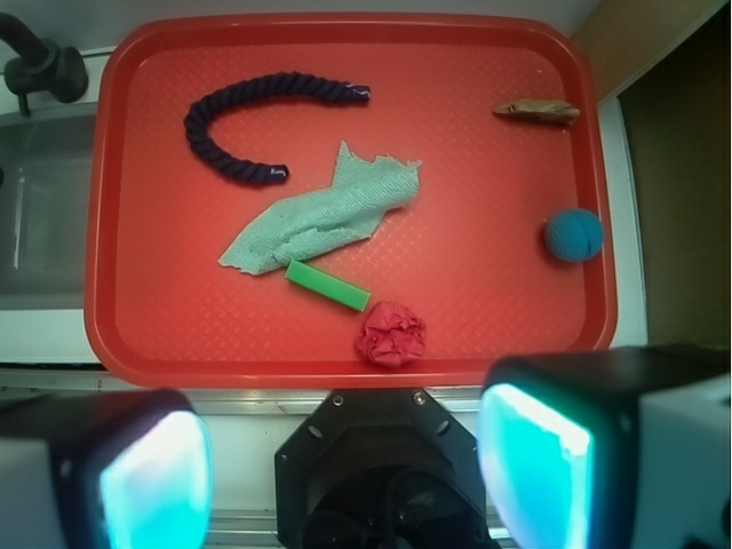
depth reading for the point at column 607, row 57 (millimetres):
280
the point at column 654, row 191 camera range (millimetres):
295
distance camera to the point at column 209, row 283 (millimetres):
290
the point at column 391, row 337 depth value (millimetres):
272
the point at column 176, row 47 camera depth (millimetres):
304
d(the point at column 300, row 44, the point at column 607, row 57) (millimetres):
252
